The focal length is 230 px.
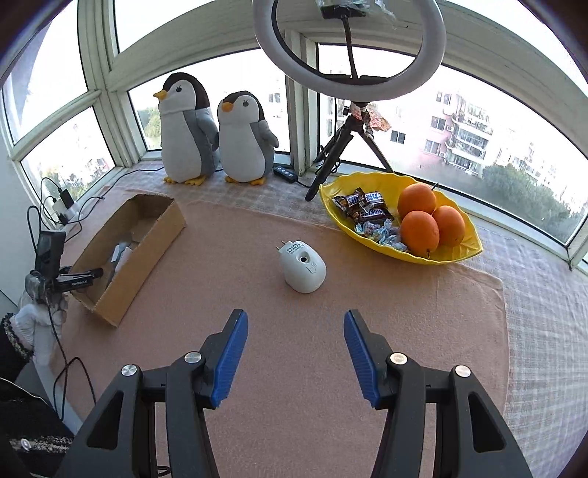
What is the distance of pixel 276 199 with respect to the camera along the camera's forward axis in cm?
46.0

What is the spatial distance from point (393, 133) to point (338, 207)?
22.3 cm

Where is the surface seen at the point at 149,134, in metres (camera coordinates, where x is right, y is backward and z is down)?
(-0.555, -0.642, -0.462)

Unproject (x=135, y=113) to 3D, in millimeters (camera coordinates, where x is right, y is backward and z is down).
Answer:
(-601, -569, -533)

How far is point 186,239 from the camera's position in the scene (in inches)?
15.71

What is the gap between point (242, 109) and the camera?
371 mm

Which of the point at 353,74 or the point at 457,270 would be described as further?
the point at 457,270

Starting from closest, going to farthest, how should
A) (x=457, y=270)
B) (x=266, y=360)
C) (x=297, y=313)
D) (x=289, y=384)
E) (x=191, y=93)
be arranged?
(x=289, y=384) → (x=266, y=360) → (x=297, y=313) → (x=457, y=270) → (x=191, y=93)

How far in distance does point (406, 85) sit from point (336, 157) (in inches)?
7.48

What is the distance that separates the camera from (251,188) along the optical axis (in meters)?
0.493

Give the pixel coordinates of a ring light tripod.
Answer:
[334,154]

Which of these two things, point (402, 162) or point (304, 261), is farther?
point (402, 162)

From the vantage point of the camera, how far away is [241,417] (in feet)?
0.695

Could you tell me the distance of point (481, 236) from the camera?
36.9 cm

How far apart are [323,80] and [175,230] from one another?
37.0cm

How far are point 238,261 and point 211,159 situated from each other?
31.1 cm

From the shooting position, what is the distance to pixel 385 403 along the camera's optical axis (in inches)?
2.41

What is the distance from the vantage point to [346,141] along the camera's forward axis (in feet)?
1.173

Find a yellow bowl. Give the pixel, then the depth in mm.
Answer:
(386, 184), 418 mm
